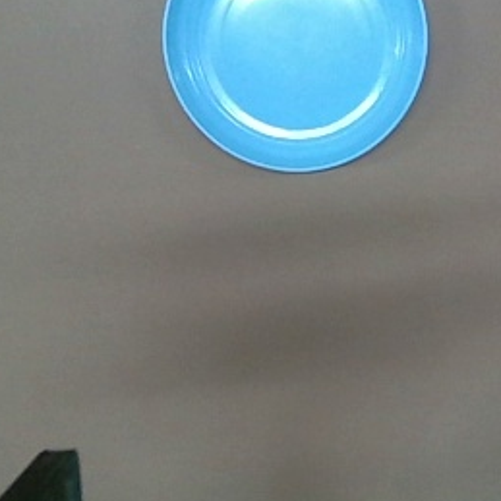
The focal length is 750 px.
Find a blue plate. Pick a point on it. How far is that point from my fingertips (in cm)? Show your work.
Where the fingertips would meet: at (305, 466), depth: about 16.4 cm
Blue plate: at (296, 24), depth: about 57.6 cm
Forward = object depth - fingertip depth = 57.6 - 16.4 = 41.2 cm
Right of the fingertips: about -3.2 cm
Down from the fingertips: about -18.4 cm
Straight-line distance = sqrt(forward^2 + right^2 + down^2) = sqrt(41.2^2 + (-3.2)^2 + (-18.4)^2) = 45.2 cm
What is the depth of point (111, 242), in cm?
60.9
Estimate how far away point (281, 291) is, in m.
0.624
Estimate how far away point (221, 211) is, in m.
0.608
